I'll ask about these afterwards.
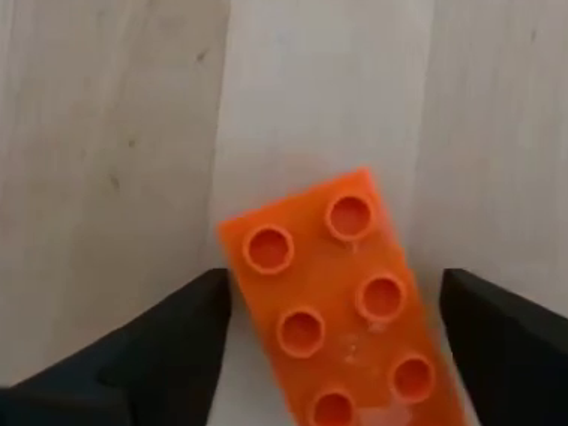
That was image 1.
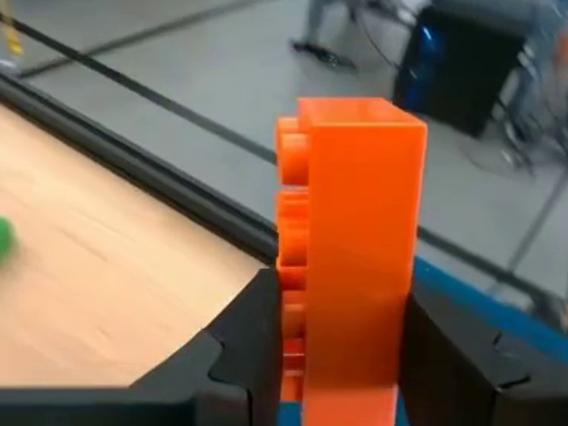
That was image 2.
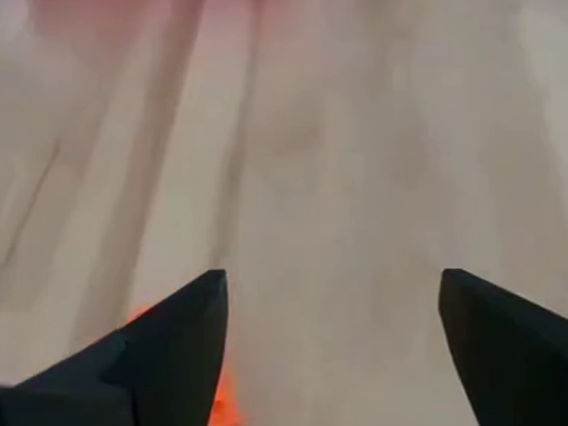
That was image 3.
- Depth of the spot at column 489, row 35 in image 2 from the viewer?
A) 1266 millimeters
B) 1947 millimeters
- B
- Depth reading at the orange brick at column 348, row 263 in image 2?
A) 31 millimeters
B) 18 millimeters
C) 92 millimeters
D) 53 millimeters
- C
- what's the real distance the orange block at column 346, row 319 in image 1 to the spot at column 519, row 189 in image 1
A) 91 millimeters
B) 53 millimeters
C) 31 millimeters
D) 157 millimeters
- B
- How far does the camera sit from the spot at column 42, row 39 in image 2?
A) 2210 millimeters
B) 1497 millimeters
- A
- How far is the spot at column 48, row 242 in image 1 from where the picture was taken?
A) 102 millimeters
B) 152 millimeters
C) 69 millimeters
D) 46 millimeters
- A
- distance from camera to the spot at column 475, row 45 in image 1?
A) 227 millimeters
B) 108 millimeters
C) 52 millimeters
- B
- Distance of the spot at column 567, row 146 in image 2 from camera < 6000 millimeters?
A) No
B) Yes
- B
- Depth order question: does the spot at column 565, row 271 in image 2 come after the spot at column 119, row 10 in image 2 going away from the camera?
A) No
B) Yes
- A
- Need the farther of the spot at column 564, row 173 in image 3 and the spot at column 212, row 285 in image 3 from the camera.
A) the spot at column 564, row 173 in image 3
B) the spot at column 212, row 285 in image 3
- A
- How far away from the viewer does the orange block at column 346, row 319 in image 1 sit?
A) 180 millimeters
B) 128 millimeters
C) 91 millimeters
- C
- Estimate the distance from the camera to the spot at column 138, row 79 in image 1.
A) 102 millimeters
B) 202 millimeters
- A
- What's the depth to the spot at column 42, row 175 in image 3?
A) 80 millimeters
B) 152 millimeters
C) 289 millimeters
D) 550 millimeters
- C
